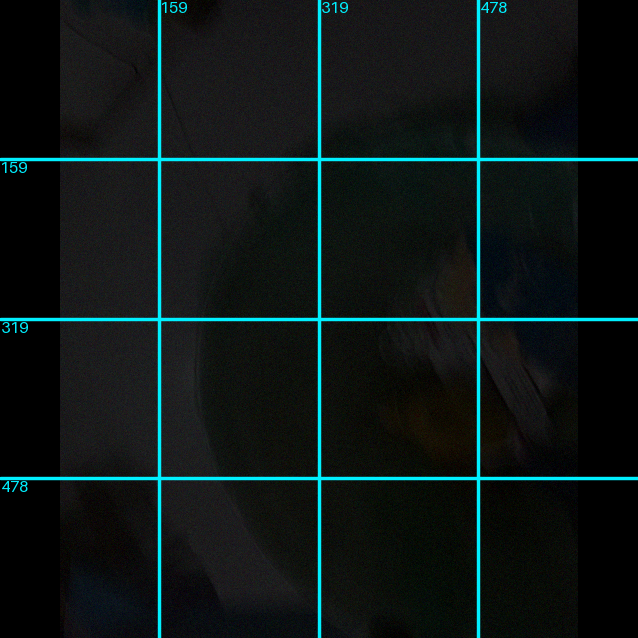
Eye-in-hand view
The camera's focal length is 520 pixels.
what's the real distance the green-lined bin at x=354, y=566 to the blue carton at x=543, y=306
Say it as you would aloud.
Eighteen centimetres
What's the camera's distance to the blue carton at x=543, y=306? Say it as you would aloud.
Twenty-six centimetres
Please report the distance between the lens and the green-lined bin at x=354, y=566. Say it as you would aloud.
Twenty-six centimetres
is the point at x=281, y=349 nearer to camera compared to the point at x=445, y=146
No
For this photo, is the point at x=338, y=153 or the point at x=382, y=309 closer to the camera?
The point at x=338, y=153
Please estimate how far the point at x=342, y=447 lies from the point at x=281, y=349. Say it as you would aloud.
Eight centimetres
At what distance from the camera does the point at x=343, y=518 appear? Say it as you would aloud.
Twenty-eight centimetres
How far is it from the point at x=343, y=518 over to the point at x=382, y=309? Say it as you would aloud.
Thirteen centimetres
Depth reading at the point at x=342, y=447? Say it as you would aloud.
Thirty-one centimetres
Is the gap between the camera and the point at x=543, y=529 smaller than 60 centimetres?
Yes
